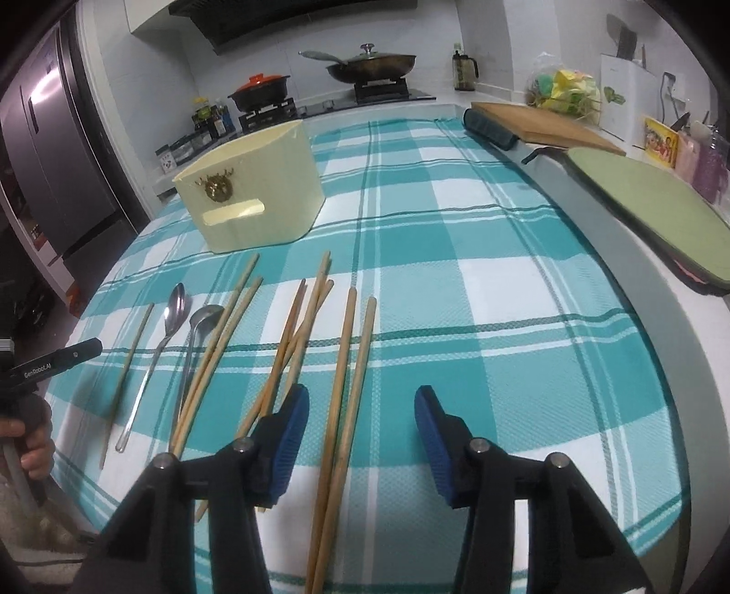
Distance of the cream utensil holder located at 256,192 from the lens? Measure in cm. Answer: 26.6 cm
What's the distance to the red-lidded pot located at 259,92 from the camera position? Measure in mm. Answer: 704 mm
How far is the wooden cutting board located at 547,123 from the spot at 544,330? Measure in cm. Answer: 41.9 cm
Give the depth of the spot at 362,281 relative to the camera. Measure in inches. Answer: 9.9 in
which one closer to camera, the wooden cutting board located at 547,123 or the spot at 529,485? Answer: the spot at 529,485
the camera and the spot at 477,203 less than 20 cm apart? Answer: no
